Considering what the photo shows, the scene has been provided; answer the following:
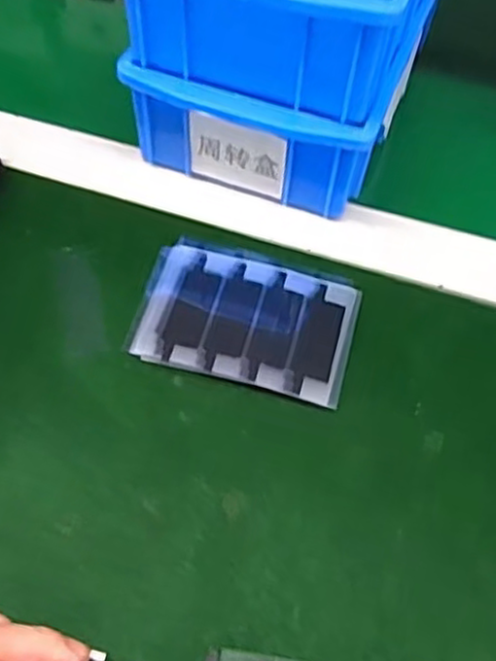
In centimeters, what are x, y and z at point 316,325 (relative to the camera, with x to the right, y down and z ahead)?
(3.2, -0.2, 34.8)

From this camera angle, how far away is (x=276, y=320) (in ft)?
1.141

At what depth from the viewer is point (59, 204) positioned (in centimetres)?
39.5

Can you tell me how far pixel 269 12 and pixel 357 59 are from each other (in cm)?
4.3

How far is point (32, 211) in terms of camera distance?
1.276ft

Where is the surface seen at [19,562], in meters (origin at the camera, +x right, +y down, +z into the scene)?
(-0.093, 0.095, 0.285)

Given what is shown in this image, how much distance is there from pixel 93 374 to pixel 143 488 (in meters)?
0.063

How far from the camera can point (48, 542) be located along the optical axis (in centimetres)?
29.0

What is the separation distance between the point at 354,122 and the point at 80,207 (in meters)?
0.156

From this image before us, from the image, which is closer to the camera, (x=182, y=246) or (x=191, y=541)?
(x=191, y=541)

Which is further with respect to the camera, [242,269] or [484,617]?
[242,269]

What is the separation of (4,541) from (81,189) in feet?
0.661

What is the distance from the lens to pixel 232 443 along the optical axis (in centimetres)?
32.0

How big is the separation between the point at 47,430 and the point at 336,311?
149 millimetres

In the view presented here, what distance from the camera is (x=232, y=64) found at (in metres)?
0.343

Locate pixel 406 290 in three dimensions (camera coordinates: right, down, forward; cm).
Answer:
(8.0, -2.0, 37.3)

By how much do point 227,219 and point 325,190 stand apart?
59 mm

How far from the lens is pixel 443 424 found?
33.4 cm

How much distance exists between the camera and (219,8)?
32.0 centimetres

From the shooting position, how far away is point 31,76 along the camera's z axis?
0.616 m

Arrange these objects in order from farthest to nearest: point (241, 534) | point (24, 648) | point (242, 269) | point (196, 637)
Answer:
point (242, 269)
point (241, 534)
point (196, 637)
point (24, 648)

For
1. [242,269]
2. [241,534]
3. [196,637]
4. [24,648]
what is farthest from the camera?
[242,269]

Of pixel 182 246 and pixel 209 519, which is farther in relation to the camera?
pixel 182 246
